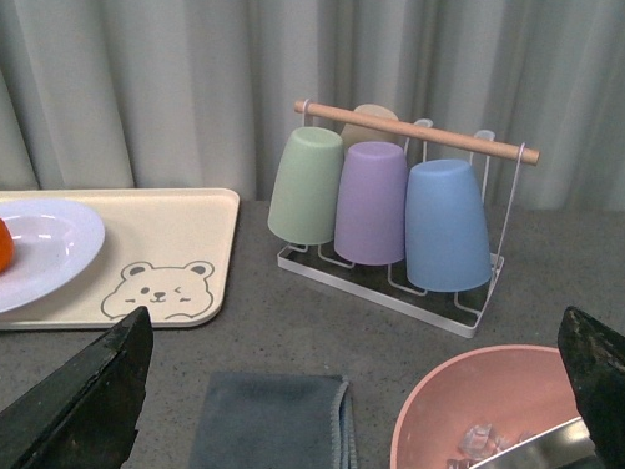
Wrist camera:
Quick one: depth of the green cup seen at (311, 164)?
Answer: About 48.5 cm.
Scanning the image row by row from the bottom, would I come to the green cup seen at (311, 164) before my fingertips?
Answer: No.
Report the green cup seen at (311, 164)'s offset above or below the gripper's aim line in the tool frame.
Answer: 13.6 cm down.
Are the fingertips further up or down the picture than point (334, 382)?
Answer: Up.
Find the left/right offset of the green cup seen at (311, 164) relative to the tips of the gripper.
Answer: 0.3 cm left.
